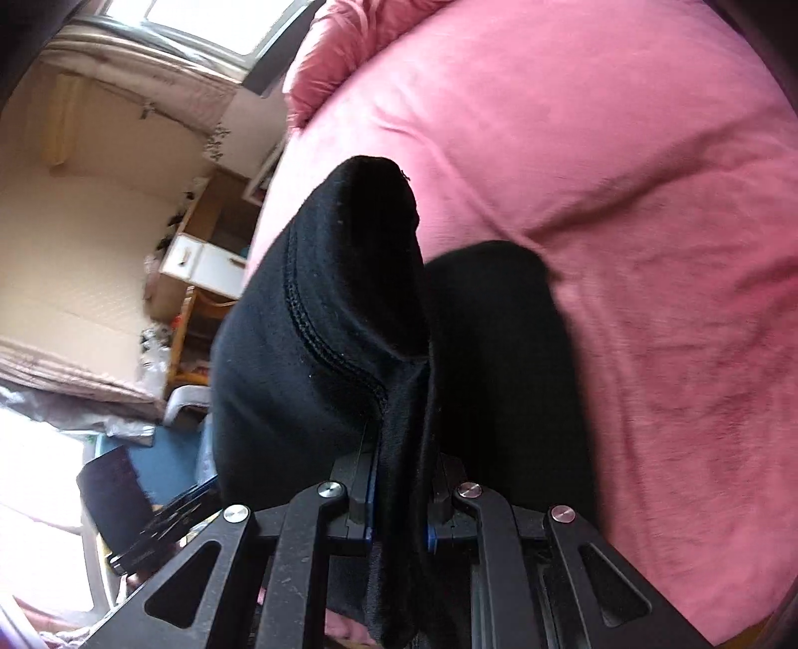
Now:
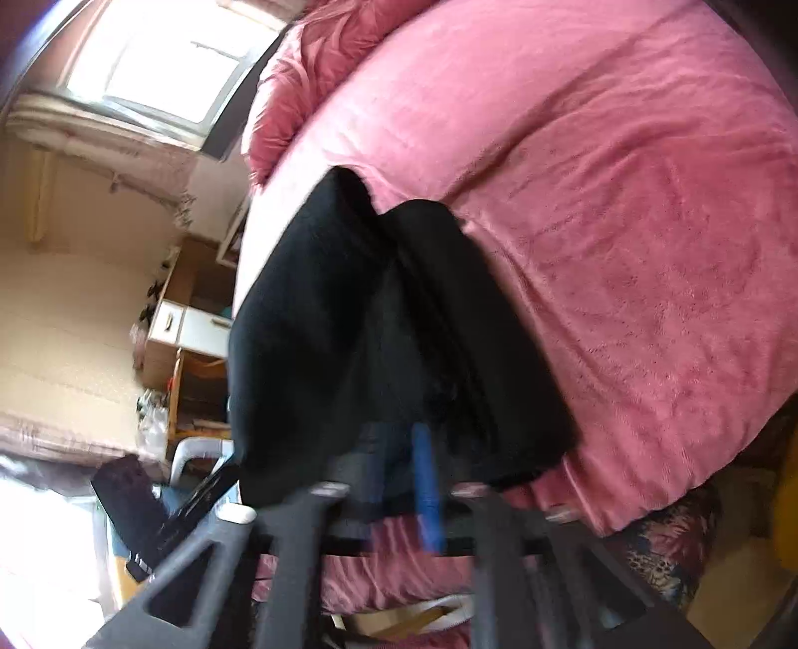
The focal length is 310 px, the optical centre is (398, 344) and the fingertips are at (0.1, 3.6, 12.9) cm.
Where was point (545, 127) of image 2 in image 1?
[691, 178]
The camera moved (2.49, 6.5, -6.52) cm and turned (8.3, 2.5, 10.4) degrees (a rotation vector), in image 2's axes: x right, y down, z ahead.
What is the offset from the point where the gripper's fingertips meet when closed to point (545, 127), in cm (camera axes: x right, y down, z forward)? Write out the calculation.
In image 1: (691, 178)
Lens distortion: too large to triangulate
Depth by eye ~ 17.1 cm
Right of the camera ~ 11.0 cm
Down from the camera ~ -16.4 cm
Offset = (right, down, depth) - fingertips = (11.0, -16.4, 17.1) - (0.1, 3.6, 12.9) = (10.9, -20.0, 4.2) cm
Would closing now pinch that exact spot? no
